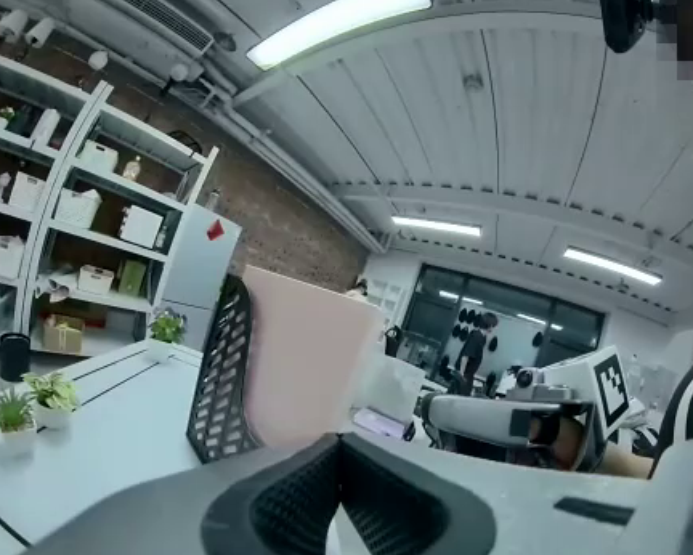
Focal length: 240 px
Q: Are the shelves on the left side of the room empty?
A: No, the shelves hold a number of boxes, baskets and other items.
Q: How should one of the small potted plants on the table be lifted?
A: Gently, by its pot
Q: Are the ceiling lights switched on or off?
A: The ceiling lights are switched on.
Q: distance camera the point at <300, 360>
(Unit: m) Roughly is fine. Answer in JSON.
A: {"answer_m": 0.3}
